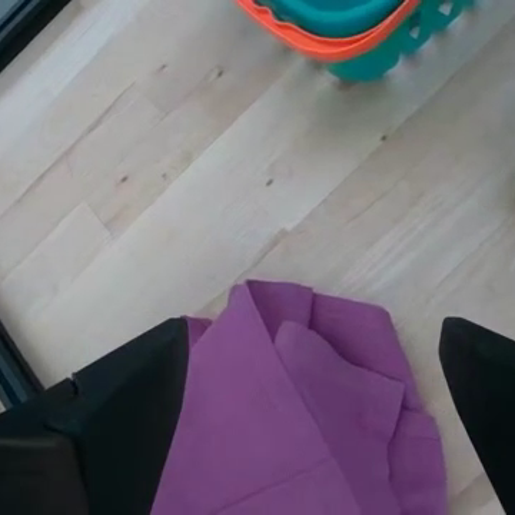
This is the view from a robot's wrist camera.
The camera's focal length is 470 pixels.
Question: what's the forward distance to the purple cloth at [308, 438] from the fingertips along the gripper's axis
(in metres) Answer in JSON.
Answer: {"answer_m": 0.089}

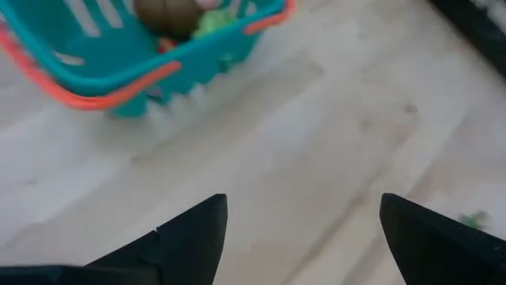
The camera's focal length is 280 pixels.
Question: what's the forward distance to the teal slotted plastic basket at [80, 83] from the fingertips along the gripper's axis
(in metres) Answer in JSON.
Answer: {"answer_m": 0.101}

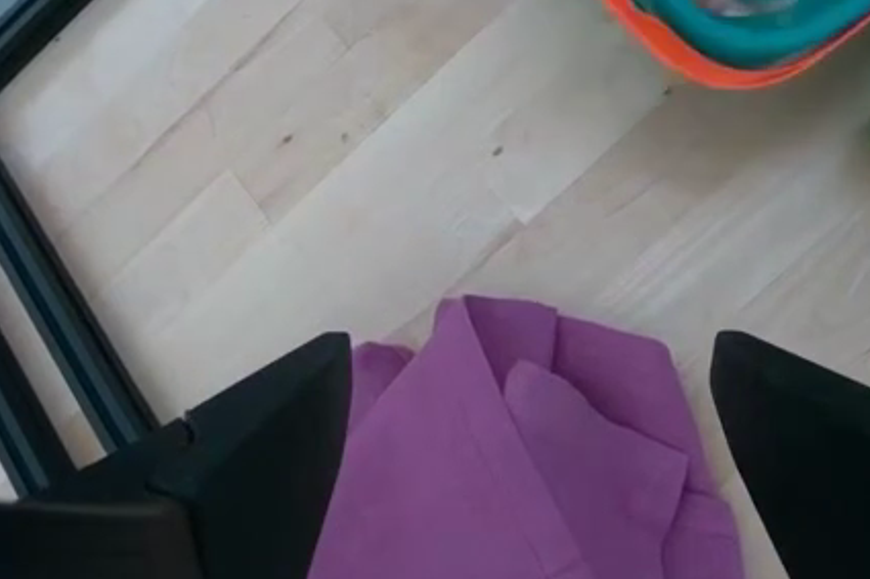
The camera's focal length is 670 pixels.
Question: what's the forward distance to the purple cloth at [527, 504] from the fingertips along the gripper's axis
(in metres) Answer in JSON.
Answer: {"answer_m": 0.088}

